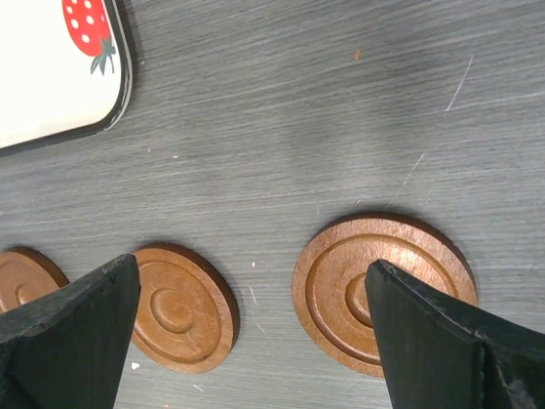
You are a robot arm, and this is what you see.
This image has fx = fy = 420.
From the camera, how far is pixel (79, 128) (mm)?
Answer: Pixel (79, 128) sits about 290 millimetres away.
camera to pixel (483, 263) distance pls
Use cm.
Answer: About 24 centimetres from the camera.
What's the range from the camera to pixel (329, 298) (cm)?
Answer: Pixel (329, 298) sits about 27 centimetres away.
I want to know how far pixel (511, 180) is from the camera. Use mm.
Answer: It's roughly 220 millimetres from the lens.
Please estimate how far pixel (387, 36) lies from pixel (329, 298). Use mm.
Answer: It's about 156 millimetres.
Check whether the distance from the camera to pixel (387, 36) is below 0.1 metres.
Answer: no
